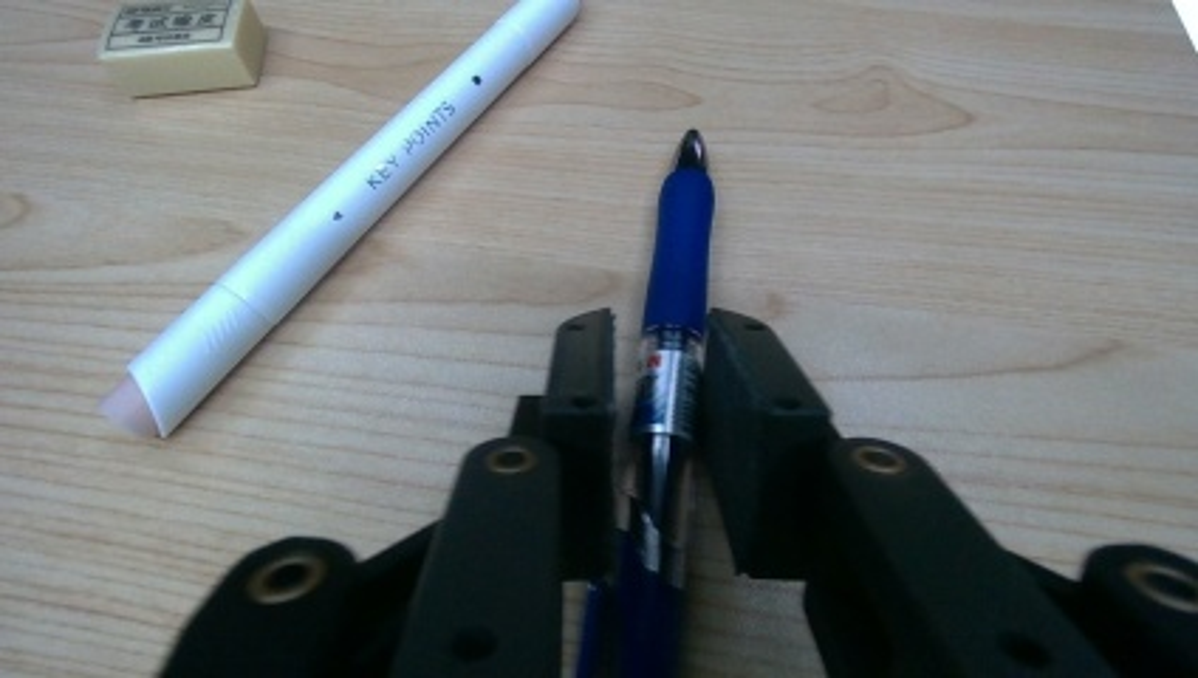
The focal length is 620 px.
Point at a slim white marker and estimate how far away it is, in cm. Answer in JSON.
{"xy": [210, 337], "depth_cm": 11.0}
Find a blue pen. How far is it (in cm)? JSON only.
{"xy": [651, 572], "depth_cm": 7.8}
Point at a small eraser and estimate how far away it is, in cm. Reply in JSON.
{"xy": [185, 46], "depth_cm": 14.8}
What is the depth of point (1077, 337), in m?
0.120
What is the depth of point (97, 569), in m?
0.100
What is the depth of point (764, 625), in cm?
9.6
